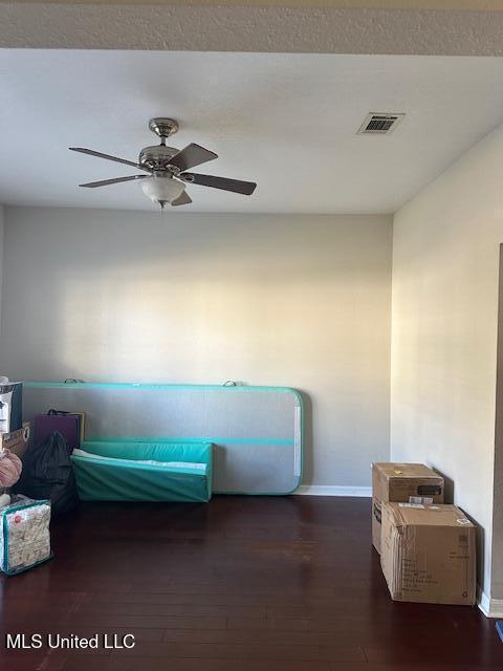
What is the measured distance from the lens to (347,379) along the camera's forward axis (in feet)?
13.2

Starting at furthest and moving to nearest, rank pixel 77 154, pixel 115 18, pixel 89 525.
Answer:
1. pixel 89 525
2. pixel 77 154
3. pixel 115 18

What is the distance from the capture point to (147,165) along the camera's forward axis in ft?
7.18

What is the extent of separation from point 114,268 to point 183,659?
10.3ft

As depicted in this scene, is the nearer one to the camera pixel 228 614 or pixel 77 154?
pixel 228 614

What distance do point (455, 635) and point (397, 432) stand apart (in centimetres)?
178

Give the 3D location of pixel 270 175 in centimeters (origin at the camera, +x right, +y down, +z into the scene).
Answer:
(14, -112, 303)

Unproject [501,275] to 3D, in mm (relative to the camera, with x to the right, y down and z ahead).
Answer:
(1270, -306, 2193)

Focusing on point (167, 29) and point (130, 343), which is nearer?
point (167, 29)

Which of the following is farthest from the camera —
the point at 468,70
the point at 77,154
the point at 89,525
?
the point at 89,525

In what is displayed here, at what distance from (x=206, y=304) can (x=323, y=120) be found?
2.17m

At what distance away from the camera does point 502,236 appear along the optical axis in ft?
7.14

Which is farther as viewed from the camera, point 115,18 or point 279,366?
point 279,366

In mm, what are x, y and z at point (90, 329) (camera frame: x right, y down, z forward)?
(-1515, -54, 4066)

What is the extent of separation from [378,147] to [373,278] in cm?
163

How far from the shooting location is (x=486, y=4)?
42.7 inches

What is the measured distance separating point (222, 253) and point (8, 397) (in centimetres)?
218

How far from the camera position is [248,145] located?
8.30 feet

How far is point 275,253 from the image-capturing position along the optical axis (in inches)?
159

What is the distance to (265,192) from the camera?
341cm

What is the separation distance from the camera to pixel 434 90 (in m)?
1.93

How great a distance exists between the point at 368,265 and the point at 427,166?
1.29m

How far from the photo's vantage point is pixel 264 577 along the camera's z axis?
2.62m
